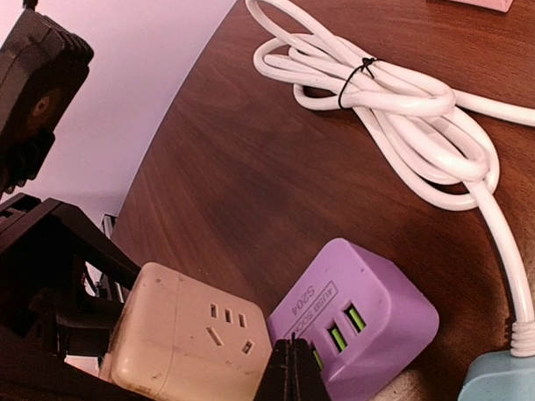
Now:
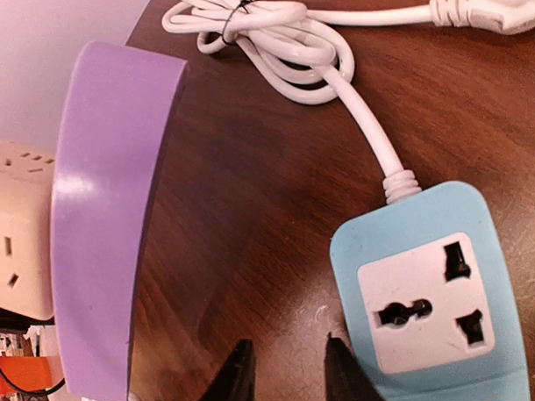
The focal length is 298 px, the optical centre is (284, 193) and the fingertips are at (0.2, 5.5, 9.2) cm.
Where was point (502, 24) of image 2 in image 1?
out of view
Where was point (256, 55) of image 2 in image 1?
[379, 131]
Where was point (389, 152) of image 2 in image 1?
[527, 295]
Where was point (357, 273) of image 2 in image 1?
out of view
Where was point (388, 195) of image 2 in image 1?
[515, 339]
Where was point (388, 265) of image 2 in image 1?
out of view
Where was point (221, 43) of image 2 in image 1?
[335, 105]
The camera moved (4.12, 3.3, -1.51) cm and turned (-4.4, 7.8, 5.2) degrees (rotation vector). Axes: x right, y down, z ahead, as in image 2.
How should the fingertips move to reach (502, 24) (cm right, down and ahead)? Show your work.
Same point in image 1: out of view, so can't triangulate
Estimated depth ≈ 7.8 cm
Right of the camera ≈ 8.1 cm
Down from the camera ≈ -6.3 cm
Offset = (right, down, depth) − fingertips = (8.1, -6.3, 7.8) − (0.2, 5.5, 9.2) = (7.9, -11.8, -1.4) cm
Between the fingers? no
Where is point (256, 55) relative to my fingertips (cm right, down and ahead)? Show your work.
Same point in image 1: (379, 131)
Lens distortion: too large to triangulate
Estimated depth ≈ 15.7 cm
Right of the camera ≈ -1.6 cm
Down from the camera ≈ -7.9 cm
Offset = (right, down, depth) − fingertips = (-1.6, -7.9, 15.7) − (0.2, 5.5, 9.2) = (-1.8, -13.4, 6.5) cm
Between the fingers? no
